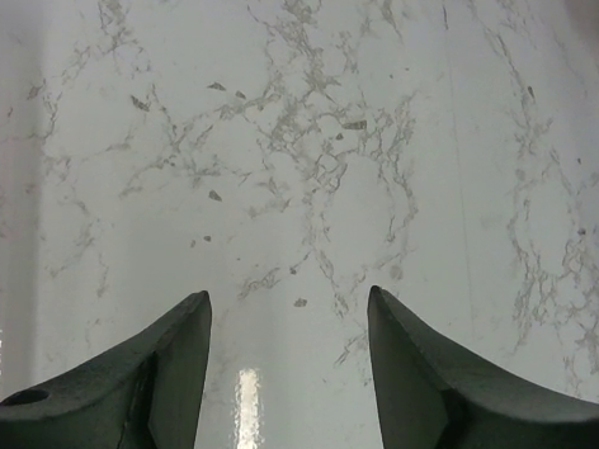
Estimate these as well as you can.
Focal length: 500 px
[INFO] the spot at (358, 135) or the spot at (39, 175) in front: The spot at (39, 175)
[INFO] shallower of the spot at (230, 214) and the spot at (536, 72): The spot at (230, 214)
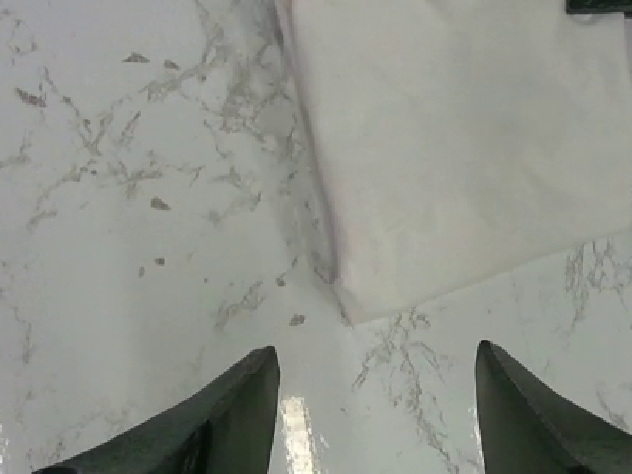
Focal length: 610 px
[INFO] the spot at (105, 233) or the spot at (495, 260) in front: The spot at (105, 233)
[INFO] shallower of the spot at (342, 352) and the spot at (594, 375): The spot at (342, 352)
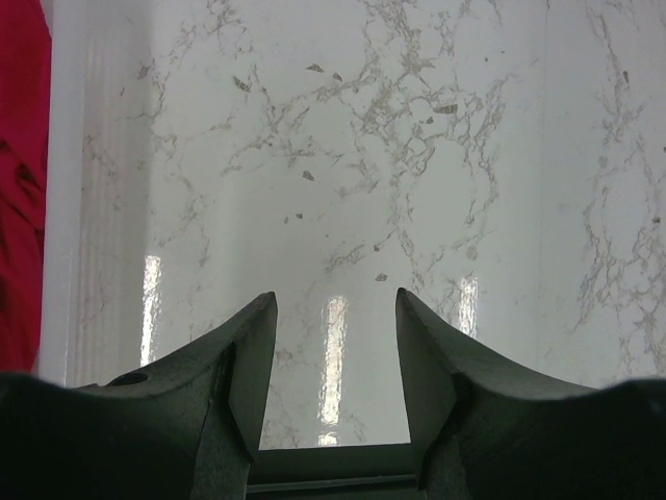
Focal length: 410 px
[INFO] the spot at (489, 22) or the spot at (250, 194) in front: The spot at (250, 194)
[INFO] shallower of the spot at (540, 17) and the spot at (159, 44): The spot at (159, 44)
